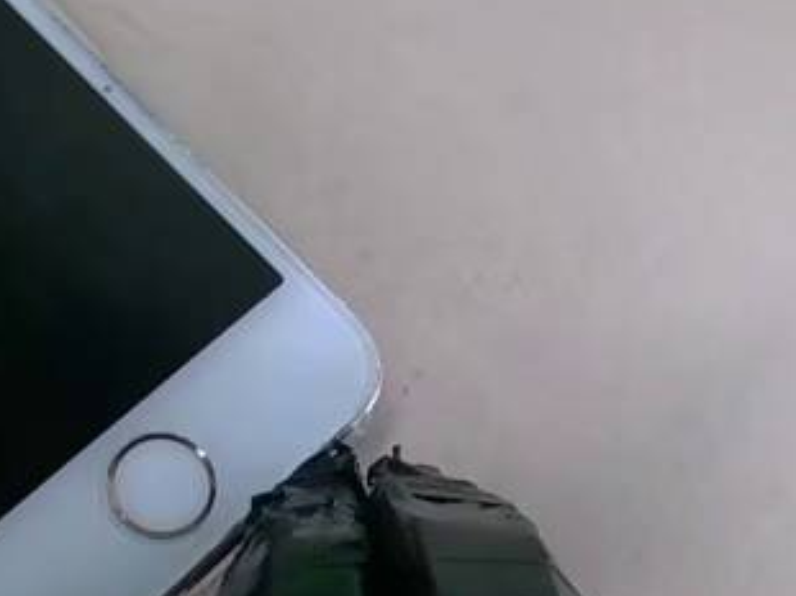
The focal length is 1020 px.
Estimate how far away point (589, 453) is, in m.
0.119
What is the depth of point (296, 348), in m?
0.105
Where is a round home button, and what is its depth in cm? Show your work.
Pixel: (160, 479)
Edge pixels: (109, 486), (214, 486)
Size in the image = 214 − 109 = 105 px
Physical size ≈ 1.0 cm
Depth = focal length × physical size / size in the image = 1020 × 1.0 / 105 = 9.7 cm
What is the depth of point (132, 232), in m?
0.105
